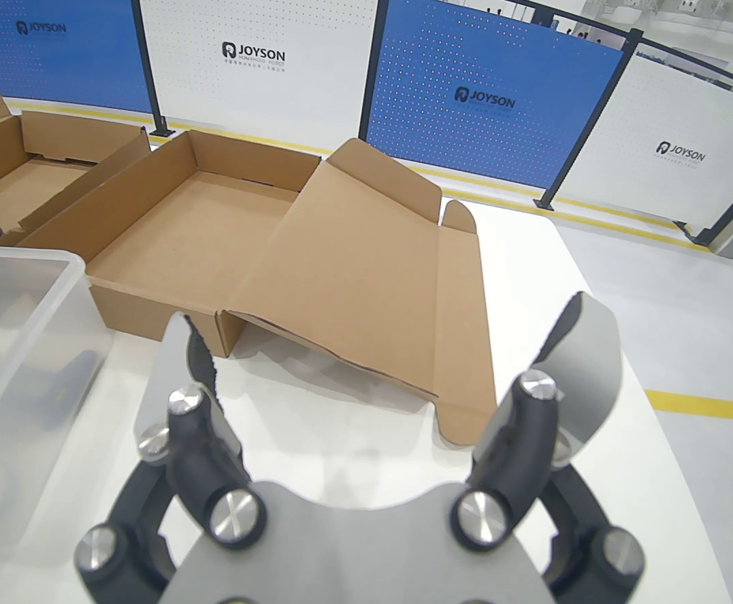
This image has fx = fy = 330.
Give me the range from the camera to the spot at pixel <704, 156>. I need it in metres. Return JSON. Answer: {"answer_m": 2.06}
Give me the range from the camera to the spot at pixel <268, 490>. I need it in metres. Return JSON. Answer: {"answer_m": 0.06}
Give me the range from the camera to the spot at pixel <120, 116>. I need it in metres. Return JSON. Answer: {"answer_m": 2.31}
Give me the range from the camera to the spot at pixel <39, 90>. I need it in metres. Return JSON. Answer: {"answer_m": 2.20}
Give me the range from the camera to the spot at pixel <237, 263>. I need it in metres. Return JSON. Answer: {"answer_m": 0.40}
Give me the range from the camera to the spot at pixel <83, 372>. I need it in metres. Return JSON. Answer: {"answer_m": 0.25}
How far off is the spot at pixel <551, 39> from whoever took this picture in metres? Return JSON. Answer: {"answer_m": 1.77}
